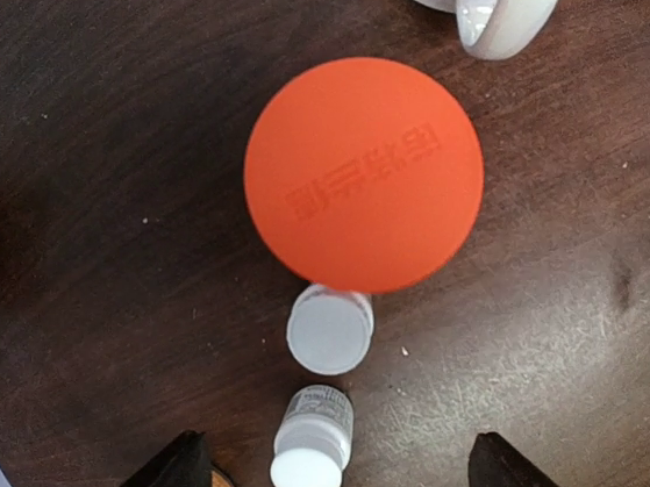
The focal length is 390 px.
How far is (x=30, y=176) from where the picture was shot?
0.205 metres

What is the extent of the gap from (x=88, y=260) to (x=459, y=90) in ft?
0.738

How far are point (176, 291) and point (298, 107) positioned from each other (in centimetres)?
14.8

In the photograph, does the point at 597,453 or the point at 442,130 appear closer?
the point at 442,130

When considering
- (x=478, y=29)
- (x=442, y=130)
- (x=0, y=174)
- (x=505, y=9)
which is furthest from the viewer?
(x=0, y=174)

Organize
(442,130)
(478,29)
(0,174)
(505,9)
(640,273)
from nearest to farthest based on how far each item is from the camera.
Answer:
(442,130) < (505,9) < (478,29) < (640,273) < (0,174)

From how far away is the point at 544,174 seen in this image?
0.578ft

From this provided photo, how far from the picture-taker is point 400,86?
77mm

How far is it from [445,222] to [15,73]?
0.303 m

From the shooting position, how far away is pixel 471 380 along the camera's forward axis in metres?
0.185

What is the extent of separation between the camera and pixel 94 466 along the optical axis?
211mm

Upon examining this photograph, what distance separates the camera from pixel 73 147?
0.200 meters

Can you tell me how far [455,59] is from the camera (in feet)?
0.583

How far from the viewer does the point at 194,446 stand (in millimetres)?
85

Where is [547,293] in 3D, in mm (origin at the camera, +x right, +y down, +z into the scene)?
(115, 25, 179)

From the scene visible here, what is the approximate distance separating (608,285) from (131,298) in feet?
0.869

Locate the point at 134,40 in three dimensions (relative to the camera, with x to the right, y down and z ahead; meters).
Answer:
(-0.114, -0.121, 0.194)

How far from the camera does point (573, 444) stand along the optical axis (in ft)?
0.592

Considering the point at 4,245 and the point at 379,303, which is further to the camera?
the point at 4,245

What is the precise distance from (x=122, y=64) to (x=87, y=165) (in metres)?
0.063

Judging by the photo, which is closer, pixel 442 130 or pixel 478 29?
pixel 442 130

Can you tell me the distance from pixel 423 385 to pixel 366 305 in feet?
0.245

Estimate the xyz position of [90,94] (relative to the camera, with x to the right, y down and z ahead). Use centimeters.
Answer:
(-14.3, -9.1, 19.8)
